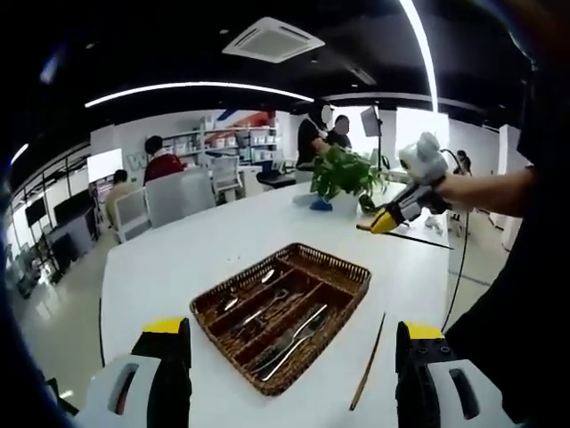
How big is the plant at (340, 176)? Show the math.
Real span ≈ 29.8 cm
Endpoints: (313, 163), (371, 192)
Span in pixels = √((371 - 313)² + (192 - 163)²) = 65 px
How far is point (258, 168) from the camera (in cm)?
300.8
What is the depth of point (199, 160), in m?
3.91
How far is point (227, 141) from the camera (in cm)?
420.7
